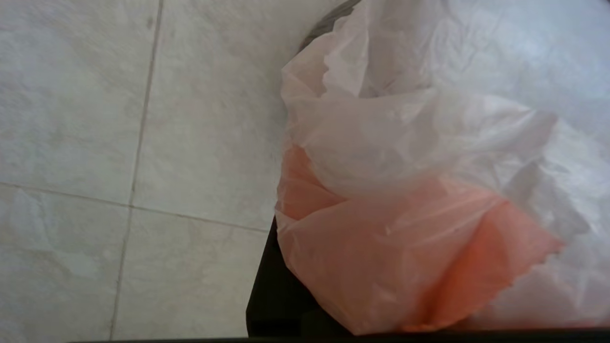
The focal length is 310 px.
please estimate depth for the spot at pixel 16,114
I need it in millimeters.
290

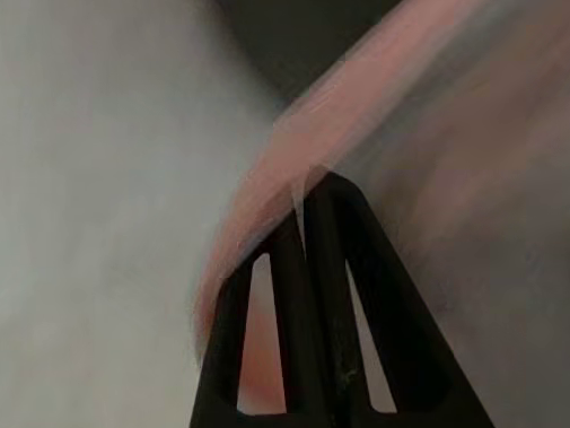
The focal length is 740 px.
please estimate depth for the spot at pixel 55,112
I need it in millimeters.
294

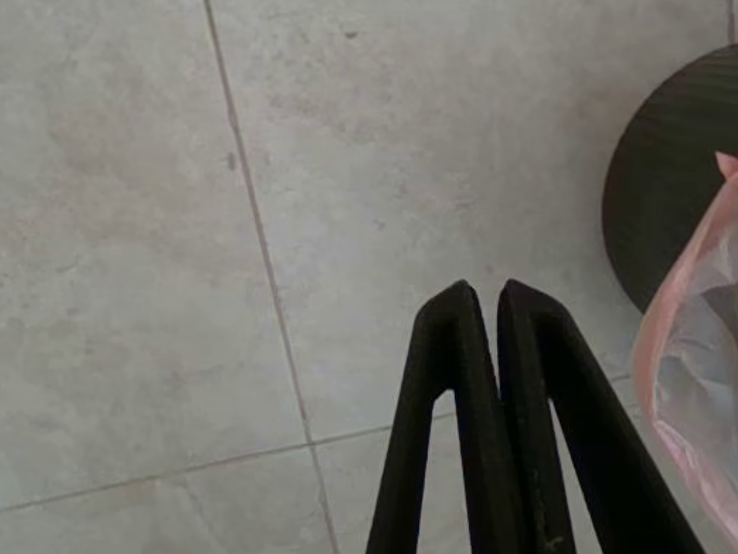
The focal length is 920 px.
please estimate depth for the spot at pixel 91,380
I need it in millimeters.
588

